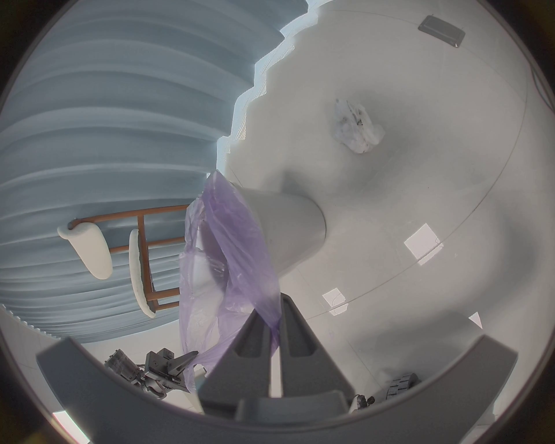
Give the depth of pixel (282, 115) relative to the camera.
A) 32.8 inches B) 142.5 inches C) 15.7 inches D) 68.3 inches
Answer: C
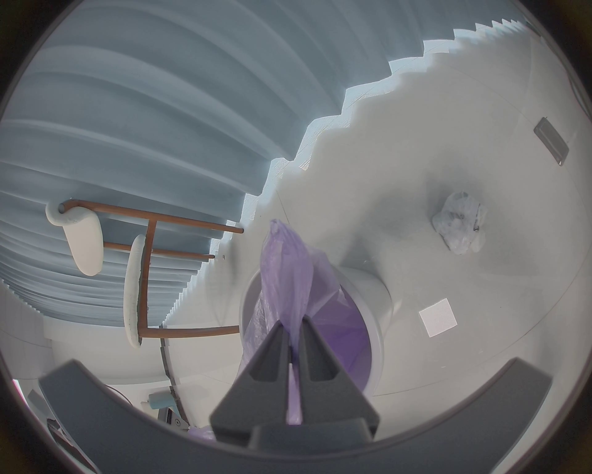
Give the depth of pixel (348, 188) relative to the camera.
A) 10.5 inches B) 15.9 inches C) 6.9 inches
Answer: B
